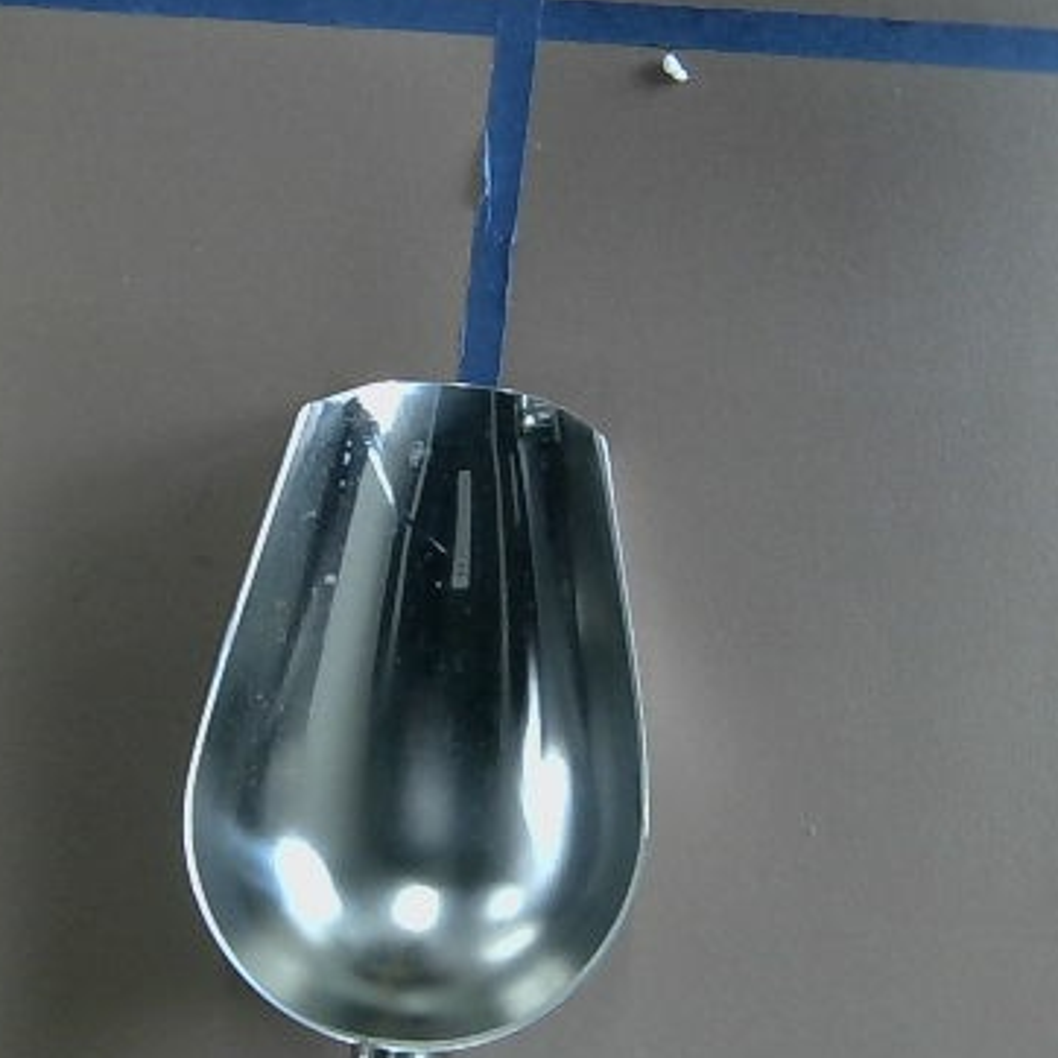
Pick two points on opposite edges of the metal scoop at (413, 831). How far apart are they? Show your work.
Actual size ≈ 9.7 cm
Endpoints: (188, 831), (644, 831)
Size in pixels = 644 − 188 = 456 px
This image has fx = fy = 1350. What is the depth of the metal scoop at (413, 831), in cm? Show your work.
Distance from the camera = focal length × actual size / size in pixels = 1350 × 9.7 / 456 = 28.7 cm
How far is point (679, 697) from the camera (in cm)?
31.6
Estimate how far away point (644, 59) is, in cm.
31.9
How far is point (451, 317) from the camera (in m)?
0.323
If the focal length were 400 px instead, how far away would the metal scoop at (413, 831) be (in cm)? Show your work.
Distance from the camera = focal length × actual size / size in pixels = 400 × 9.7 / 456 = 8.5 cm
